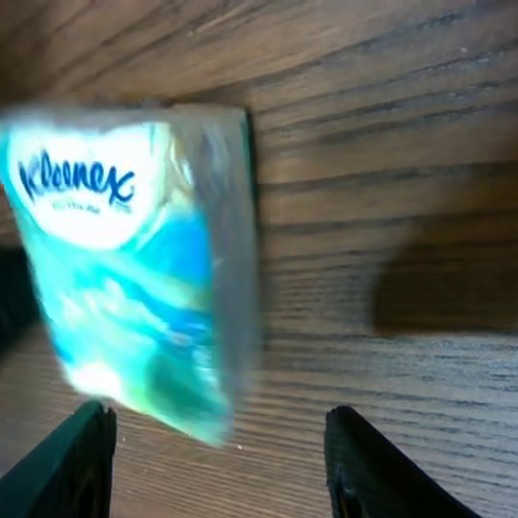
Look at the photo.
### Tell the distance of the fingers tips to the smaller tissue pack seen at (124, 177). [centimeters] Number only.
5.4

